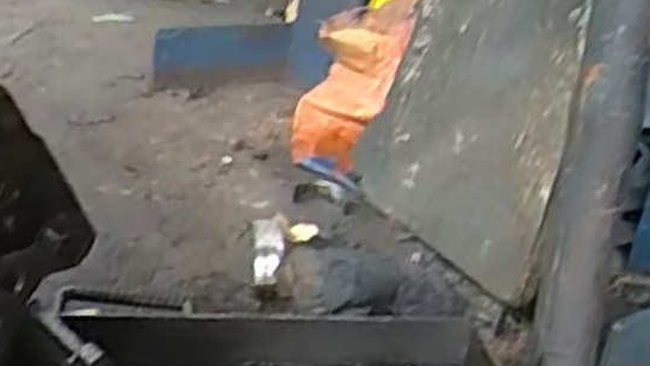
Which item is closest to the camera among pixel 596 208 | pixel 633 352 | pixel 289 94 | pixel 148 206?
pixel 596 208

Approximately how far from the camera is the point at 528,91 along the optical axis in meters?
0.89

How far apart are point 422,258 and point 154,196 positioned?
1.150 ft

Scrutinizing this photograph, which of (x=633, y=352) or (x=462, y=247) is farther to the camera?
(x=462, y=247)

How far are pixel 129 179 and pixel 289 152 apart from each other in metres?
0.26

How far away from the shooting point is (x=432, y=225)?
1037 millimetres

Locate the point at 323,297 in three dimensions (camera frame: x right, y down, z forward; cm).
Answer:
(-0.2, 12.2, 95.3)

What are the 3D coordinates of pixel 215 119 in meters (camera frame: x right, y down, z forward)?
(-0.178, -0.102, 1.427)

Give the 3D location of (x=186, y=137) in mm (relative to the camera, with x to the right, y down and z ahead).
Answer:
(-212, -69, 1348)

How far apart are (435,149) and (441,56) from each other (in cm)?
12.7

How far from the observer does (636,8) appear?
667 millimetres

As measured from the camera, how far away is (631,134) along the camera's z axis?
699 mm

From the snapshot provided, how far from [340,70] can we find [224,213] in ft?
1.27

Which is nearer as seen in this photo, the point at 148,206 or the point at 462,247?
the point at 462,247

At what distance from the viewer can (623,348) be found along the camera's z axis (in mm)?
787

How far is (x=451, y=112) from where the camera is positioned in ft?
3.47

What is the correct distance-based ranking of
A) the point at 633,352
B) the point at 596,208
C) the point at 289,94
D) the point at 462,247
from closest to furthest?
the point at 596,208
the point at 633,352
the point at 462,247
the point at 289,94

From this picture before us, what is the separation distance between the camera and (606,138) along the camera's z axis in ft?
2.33

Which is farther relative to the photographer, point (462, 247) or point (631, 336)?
point (462, 247)

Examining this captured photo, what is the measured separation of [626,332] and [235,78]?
0.88 m

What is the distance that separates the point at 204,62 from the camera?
4.994ft

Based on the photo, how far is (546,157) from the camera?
826 mm

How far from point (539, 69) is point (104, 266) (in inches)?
19.12
